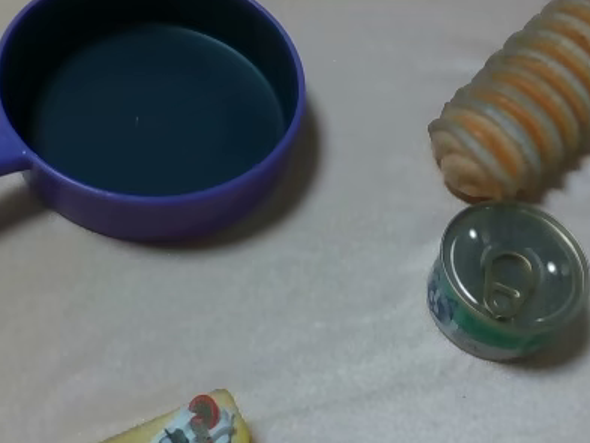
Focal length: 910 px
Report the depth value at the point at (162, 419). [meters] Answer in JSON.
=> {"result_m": 0.335}
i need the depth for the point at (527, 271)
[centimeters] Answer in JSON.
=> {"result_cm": 39.9}
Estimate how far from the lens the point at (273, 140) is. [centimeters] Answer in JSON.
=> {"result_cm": 44.9}
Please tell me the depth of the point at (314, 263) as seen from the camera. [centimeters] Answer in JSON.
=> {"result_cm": 42.3}
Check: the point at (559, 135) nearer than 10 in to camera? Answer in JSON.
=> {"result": false}
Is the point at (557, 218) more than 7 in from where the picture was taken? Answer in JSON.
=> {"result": true}
